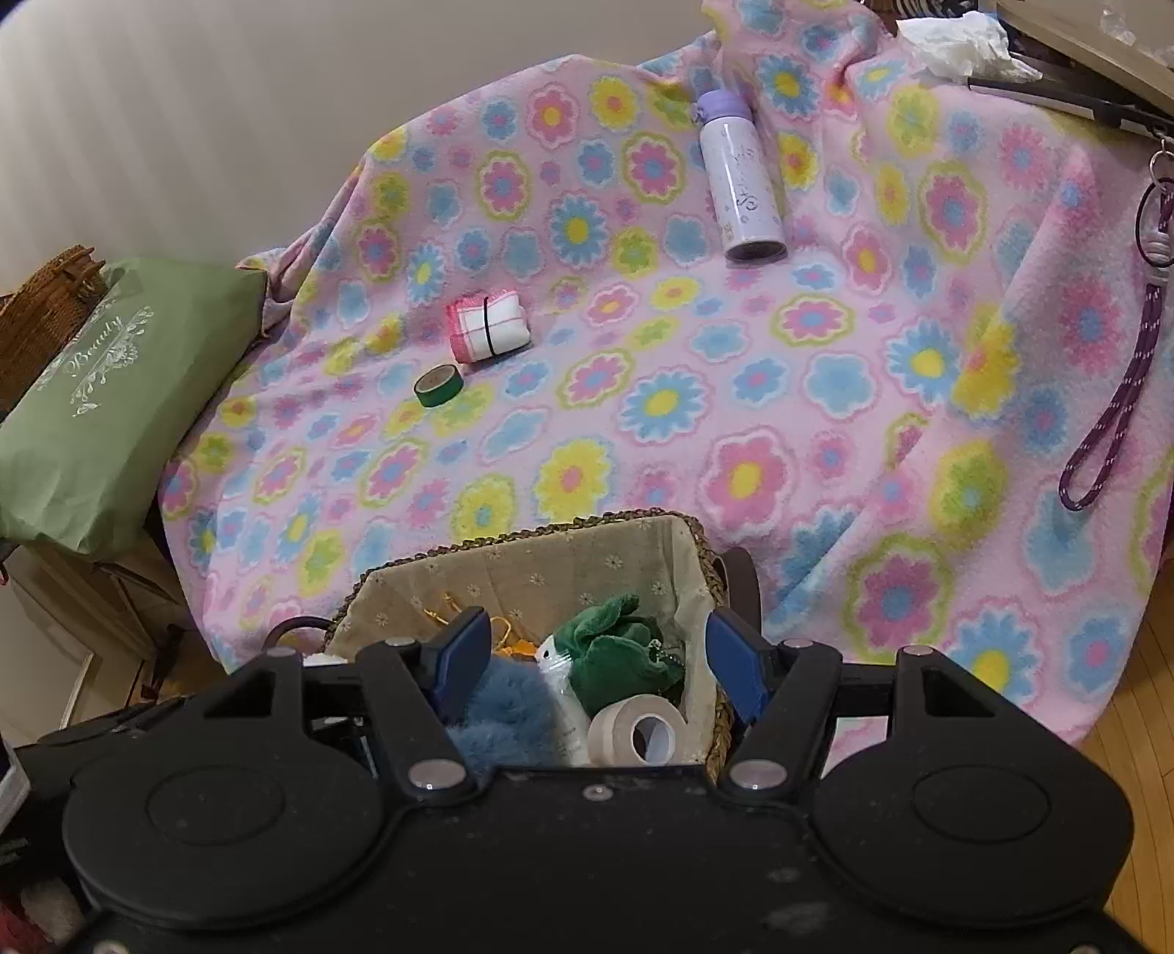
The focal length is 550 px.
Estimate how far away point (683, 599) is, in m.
0.281
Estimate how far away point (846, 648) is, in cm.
27.6
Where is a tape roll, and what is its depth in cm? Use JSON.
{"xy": [438, 385], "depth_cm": 49.9}
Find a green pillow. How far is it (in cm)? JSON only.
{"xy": [165, 369], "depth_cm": 48.4}
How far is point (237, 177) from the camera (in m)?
0.556
